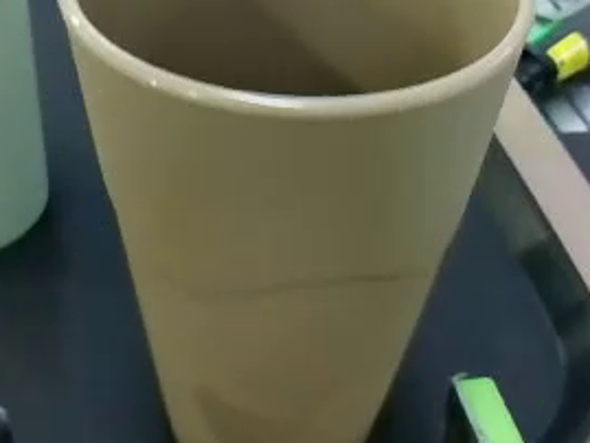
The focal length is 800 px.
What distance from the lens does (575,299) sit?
0.28m

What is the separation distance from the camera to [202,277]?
14.5 cm

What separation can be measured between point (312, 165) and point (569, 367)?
18.6 cm

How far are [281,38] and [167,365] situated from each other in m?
0.09

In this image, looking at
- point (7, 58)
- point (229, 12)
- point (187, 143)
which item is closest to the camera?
point (187, 143)

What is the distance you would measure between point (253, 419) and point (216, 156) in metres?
0.09

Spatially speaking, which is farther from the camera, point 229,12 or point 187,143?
point 229,12

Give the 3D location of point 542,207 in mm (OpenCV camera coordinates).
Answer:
(102, -4, 318)

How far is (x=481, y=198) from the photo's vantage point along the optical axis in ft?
1.06

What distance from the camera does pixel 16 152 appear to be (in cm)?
26.4

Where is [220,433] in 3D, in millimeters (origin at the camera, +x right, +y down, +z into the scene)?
(-18, 55, 202)

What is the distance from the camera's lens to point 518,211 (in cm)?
30.6

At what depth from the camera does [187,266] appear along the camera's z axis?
0.475 feet

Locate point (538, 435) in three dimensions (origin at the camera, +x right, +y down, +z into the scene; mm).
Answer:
(81, 71, 252)

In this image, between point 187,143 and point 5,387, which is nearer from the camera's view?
point 187,143

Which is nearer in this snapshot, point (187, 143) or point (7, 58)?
point (187, 143)

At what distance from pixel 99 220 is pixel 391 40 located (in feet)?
0.53

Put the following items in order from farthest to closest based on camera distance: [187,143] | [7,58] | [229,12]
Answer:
1. [7,58]
2. [229,12]
3. [187,143]

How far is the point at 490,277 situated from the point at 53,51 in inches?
9.22

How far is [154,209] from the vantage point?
0.448 feet

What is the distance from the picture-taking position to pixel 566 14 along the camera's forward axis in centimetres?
63.8

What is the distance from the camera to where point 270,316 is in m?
0.15
